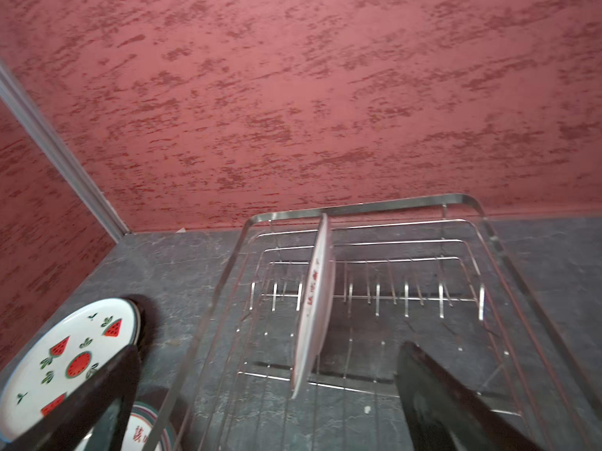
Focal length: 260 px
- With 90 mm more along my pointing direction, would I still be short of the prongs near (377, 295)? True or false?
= True
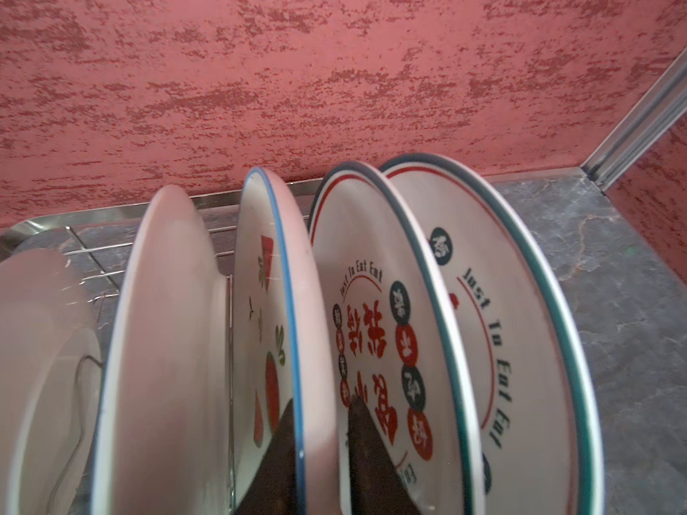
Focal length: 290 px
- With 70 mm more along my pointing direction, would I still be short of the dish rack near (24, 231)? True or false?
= True
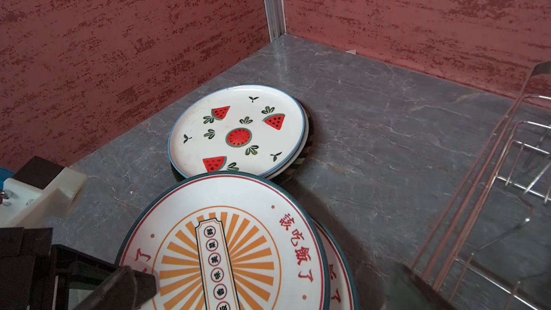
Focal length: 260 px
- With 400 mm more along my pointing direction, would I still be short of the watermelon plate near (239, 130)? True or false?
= False
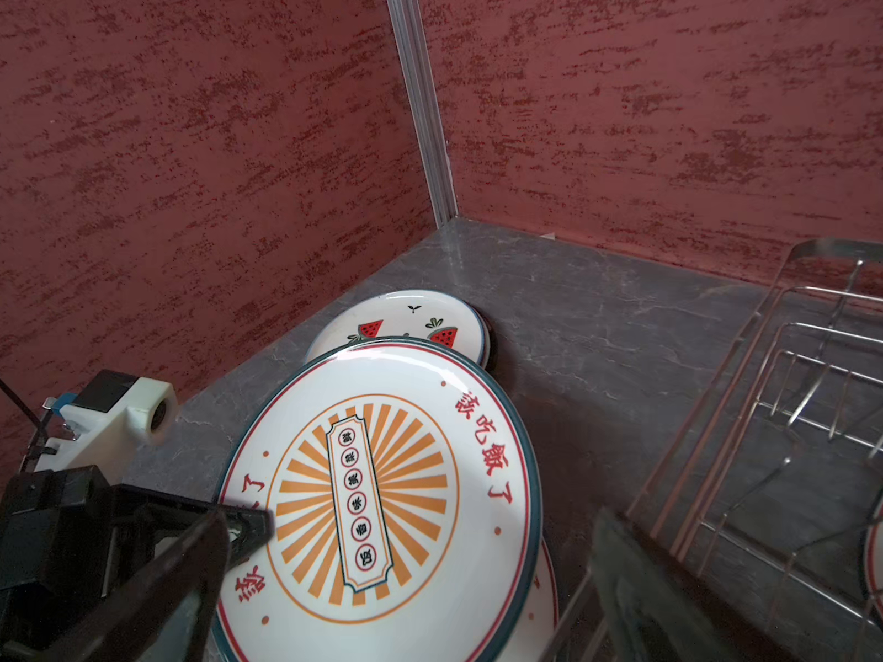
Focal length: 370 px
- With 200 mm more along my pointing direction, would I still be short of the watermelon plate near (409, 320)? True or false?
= True
